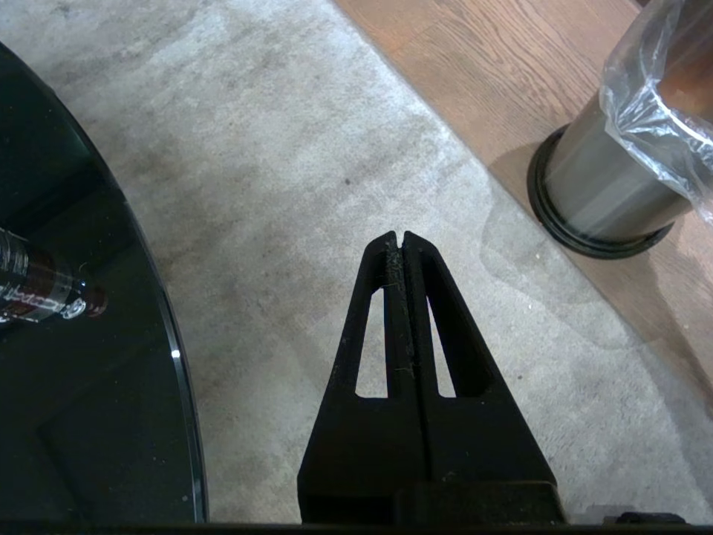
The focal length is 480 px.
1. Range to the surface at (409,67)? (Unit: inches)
About 33.7 in from the camera.
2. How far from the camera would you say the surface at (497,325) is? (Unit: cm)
About 72.8 cm from the camera.
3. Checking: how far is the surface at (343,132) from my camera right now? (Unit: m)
Somewhere near 0.823 m.
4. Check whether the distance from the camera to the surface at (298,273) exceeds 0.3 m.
yes
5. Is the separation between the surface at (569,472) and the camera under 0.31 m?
no
